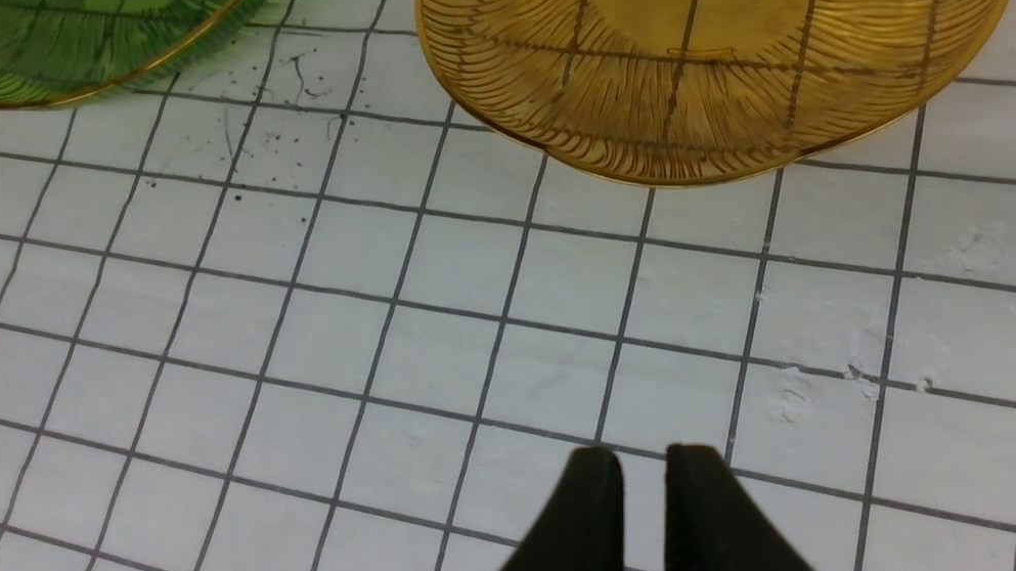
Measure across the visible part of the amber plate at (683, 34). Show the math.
Physical span ≈ 21.2 cm
Edge pixels: (420, 37), (988, 37)
Span in pixels = 988 - 420 = 568 px
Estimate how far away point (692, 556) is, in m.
0.091
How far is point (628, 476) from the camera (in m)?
0.335
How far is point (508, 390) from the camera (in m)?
0.355
